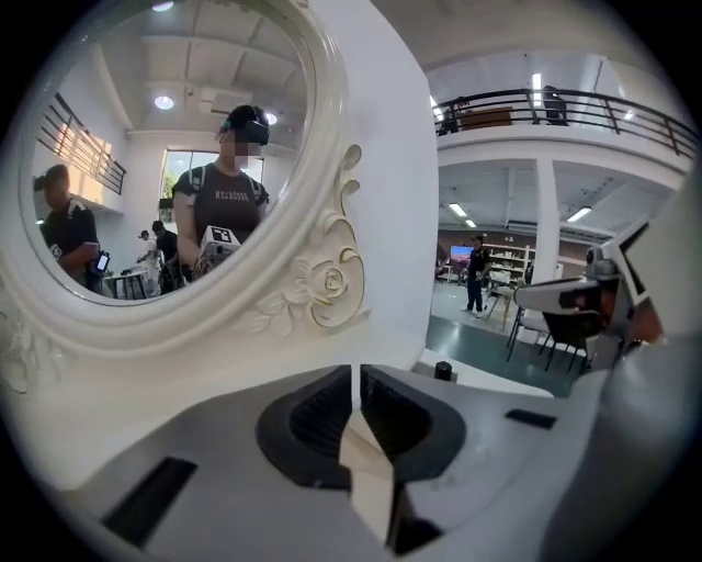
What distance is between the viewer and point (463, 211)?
358.4 cm

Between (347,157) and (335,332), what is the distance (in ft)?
0.96

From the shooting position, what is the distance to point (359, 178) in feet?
1.11

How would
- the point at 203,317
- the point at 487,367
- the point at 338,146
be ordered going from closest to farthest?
the point at 203,317 < the point at 338,146 < the point at 487,367

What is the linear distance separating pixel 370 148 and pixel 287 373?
0.49 metres

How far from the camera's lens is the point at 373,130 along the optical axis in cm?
33.5

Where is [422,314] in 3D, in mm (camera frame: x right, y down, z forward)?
(314, 151, 717)

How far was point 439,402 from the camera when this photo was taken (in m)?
0.06

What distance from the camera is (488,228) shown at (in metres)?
3.79

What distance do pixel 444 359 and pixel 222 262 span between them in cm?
45.1

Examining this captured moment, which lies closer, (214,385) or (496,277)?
(214,385)

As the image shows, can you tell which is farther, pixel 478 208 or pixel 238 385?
pixel 478 208

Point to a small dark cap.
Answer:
(443, 371)

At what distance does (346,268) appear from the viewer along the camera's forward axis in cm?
28.0

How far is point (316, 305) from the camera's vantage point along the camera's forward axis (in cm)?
24.4

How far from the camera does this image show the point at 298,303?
22.8 centimetres

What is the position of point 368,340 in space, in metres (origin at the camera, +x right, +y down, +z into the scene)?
(0.024, 0.102, 0.274)

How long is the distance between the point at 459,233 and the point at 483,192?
1.30 metres
